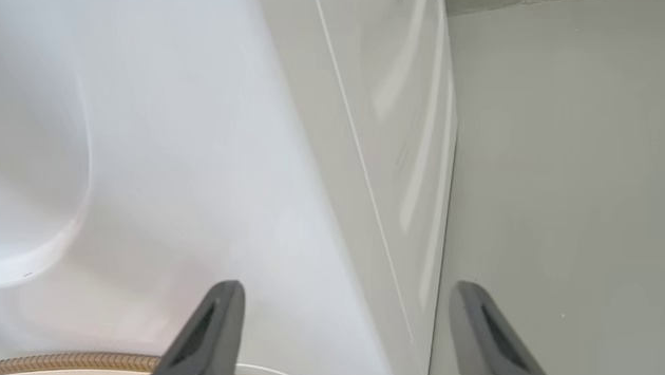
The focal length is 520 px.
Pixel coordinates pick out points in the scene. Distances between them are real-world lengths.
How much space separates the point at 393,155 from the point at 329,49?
0.388 ft

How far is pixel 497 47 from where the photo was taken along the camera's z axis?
0.781 metres

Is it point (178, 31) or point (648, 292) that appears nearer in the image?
point (178, 31)

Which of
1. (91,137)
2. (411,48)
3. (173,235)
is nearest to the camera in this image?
(91,137)

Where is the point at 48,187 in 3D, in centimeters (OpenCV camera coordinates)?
(-16.0, 0.0, 28.7)

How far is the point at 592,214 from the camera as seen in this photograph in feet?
1.696

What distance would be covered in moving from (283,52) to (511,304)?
1.212ft

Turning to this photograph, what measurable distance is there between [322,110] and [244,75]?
0.139 ft

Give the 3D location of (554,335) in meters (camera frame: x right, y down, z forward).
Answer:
(0.190, 0.127, 0.438)

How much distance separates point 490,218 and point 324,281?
0.328m

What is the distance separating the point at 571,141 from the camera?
599 millimetres

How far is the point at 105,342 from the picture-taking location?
0.388m

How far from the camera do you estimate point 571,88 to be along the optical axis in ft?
2.182

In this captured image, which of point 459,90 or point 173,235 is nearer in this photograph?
point 173,235

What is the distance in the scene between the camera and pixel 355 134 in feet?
0.851

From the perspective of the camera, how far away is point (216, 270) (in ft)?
0.935

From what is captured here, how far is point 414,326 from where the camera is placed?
1.249 feet

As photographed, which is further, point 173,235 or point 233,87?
point 173,235

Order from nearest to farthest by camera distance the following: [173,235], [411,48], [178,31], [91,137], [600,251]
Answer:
[178,31]
[91,137]
[173,235]
[411,48]
[600,251]

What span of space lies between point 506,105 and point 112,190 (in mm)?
550

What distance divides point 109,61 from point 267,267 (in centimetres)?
12.9

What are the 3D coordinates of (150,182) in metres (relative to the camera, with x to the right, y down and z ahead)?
(-0.086, -0.003, 0.242)

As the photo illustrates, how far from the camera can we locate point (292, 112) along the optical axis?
19.9cm
